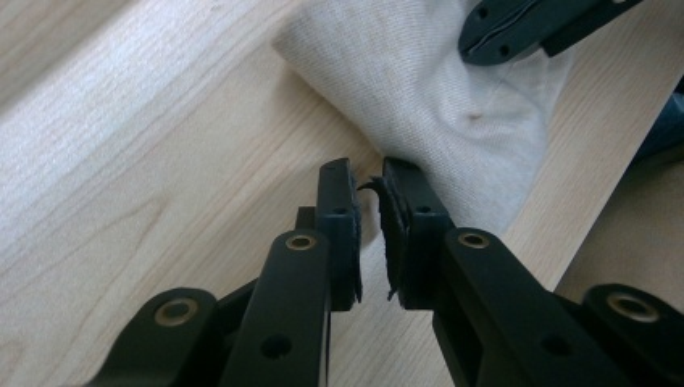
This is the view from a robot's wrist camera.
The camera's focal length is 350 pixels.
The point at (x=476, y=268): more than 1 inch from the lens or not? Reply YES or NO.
YES

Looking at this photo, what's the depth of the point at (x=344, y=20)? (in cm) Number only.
8.3

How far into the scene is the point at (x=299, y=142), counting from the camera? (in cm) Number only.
11.0

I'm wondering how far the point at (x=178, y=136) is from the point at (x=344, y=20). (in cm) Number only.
5.7

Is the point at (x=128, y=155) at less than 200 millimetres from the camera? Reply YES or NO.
YES

